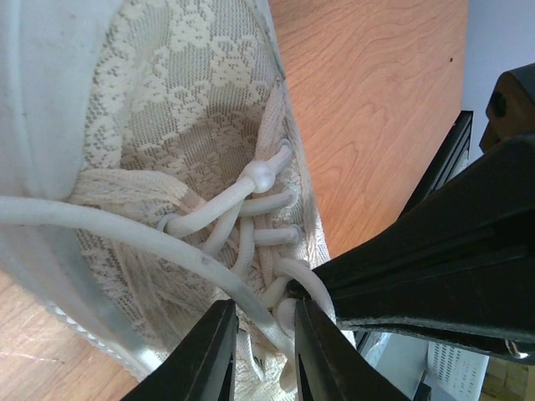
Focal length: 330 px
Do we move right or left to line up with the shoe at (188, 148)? left
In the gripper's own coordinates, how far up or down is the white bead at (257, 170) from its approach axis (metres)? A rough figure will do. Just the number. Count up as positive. 0.04
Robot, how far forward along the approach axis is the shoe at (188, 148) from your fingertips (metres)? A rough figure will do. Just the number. 0.03
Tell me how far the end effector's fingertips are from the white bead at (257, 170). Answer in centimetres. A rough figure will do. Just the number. 4
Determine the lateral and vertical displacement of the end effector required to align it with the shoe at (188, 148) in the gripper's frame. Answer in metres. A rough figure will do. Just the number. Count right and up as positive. [-0.02, 0.04]
